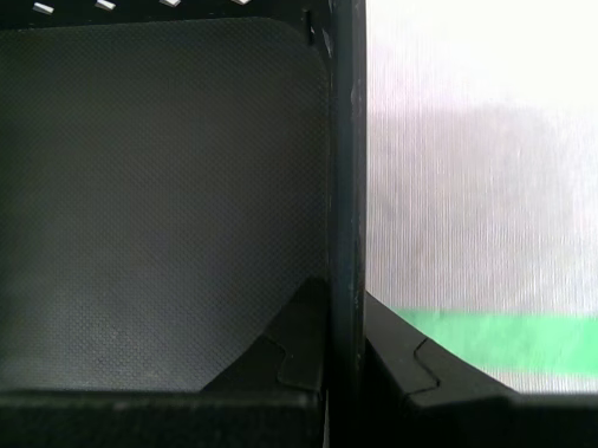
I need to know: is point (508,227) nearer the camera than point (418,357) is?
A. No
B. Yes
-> A.
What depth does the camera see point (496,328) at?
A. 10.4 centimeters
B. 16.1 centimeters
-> B.
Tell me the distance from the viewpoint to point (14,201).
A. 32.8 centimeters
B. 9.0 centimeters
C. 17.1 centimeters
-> C.
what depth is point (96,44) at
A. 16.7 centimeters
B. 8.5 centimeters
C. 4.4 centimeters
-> A.
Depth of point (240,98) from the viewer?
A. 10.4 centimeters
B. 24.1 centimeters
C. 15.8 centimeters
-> C.
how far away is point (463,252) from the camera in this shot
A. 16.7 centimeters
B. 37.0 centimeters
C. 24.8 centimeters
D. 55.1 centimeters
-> A.
